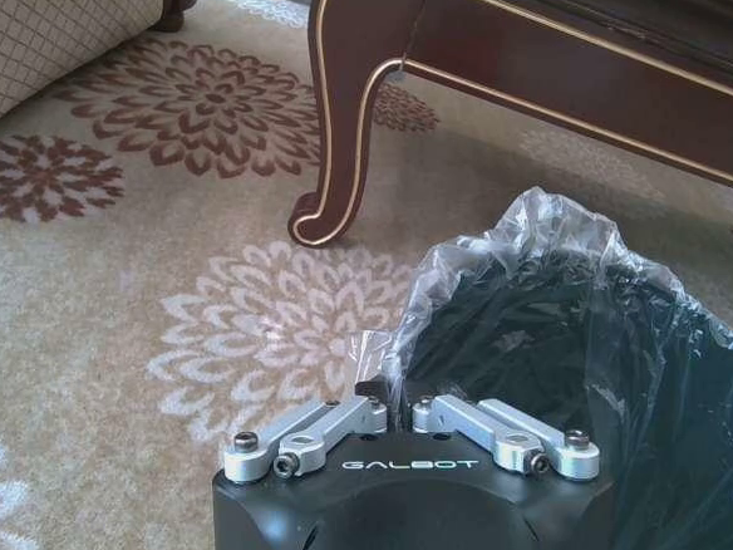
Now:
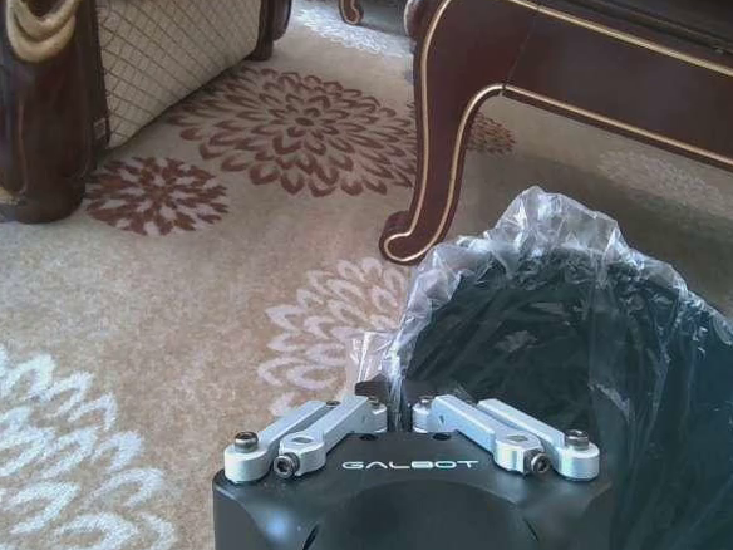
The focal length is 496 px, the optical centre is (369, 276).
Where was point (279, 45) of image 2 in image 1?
[191, 16]
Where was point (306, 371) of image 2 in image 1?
[203, 363]
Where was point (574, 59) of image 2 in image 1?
[471, 33]
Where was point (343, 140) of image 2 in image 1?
[256, 117]
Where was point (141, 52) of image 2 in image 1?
[8, 15]
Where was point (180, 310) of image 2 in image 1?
[60, 304]
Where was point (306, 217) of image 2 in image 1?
[212, 200]
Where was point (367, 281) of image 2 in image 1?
[274, 266]
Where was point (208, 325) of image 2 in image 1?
[93, 319]
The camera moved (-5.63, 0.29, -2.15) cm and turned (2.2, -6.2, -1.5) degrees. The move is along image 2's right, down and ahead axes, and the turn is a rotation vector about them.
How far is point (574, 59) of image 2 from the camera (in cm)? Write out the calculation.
Match in image 1: (471, 33)
Lens distortion: small
Corrected for the turn = (471, 33) rotated by (-2.2, 6.2, 1.5) degrees = (532, 53)
Shift in x = 532 - 574 = -42 px
Pixels from centre = 532 - 369 = 163 px
Depth = (focal length * move right - pixels from centre * move ahead) / shift = (496 * (-5.63) - 163 * (-2.15)) / (-42) = (-2792.48 - (-350.45)) / (-42) = -2442.03 / (-42) = 58.1 cm
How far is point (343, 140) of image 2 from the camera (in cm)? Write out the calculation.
Match in image 1: (256, 117)
Lens distortion: small
Corrected for the turn = (256, 117) rotated by (-2.2, 6.2, 1.5) degrees = (316, 138)
Shift in x = 316 - 343 = -27 px
Pixels from centre = 316 - 369 = -53 px
Depth = (focal length * move right - pixels from centre * move ahead) / shift = (496 * (-5.63) - (-53) * (-2.15)) / (-27) = (-2792.48 - 113.95) / (-27) = -2906.43 / (-27) = 107.6 cm
